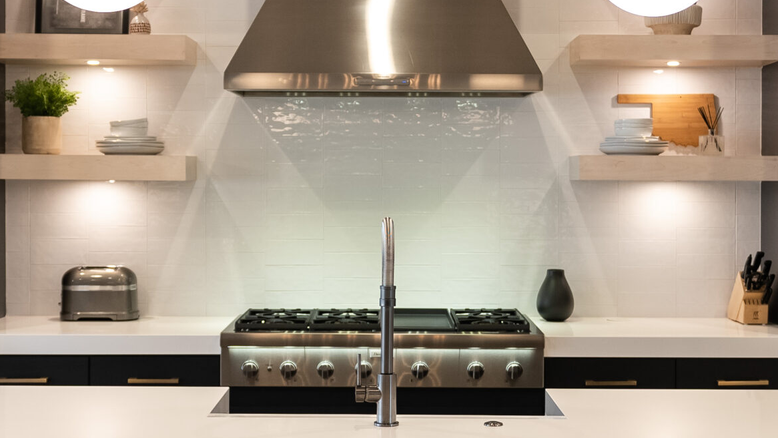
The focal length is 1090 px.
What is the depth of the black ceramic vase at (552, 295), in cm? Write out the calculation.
Edge pixels: (555, 268), (555, 322)
Real size ≈ 20.7 cm
Size in the image = 322 − 268 = 54 px
Depth = focal length × real size / size in the image = 1090 × 20.7 / 54 = 417.8 cm
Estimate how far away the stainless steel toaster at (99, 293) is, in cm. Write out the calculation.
Edge pixels: (60, 293), (137, 293)
Real size ≈ 29.3 cm
Size in the image = 137 − 60 = 77 px
Depth = focal length × real size / size in the image = 1090 × 29.3 / 77 = 414.8 cm
